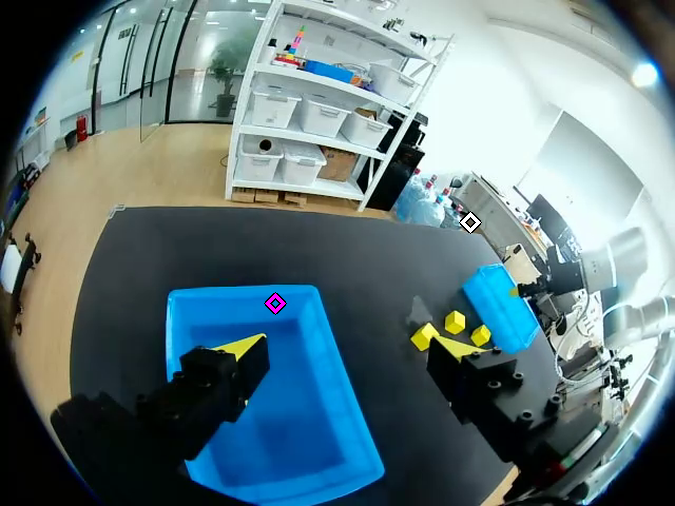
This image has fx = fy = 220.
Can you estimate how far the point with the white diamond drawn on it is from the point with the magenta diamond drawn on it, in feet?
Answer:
11 ft.
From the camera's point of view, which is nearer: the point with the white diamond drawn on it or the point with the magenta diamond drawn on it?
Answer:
The point with the magenta diamond drawn on it.
